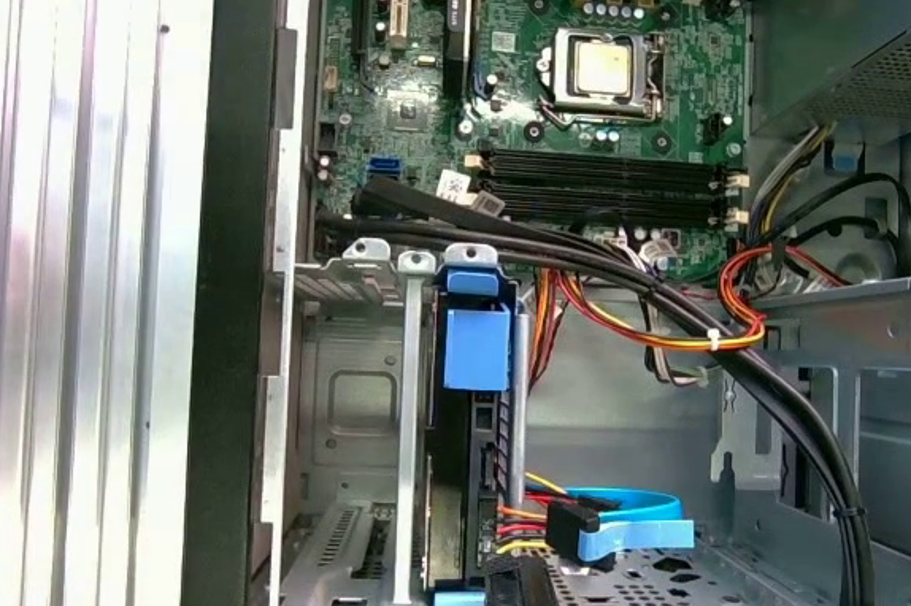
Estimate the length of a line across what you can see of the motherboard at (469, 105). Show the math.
Real size ≈ 24.3 cm
Edge pixels: (321, 101), (743, 113)
Size in the image = √((743 − 321)² + (113 − 101)²) = 422 px
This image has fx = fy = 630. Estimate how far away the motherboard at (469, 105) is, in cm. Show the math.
Depth = focal length × real size / size in the image = 630 × 24.3 / 422 = 36.3 cm
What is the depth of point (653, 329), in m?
0.306
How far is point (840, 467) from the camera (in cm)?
24.3
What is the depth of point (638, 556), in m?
0.333
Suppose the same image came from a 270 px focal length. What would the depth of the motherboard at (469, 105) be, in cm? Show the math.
Depth = focal length × real size / size in the image = 270 × 24.3 / 422 = 15.5 cm
